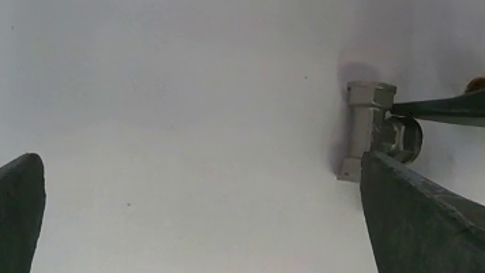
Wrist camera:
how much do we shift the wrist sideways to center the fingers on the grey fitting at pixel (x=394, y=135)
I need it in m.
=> The lateral move that lines the hand up with the grey fitting at pixel (x=394, y=135) is 0.099 m to the right.
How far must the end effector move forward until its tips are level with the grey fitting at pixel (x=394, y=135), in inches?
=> In the gripper's forward direction, the gap from the tips to the grey fitting at pixel (x=394, y=135) measures 3.2 in.
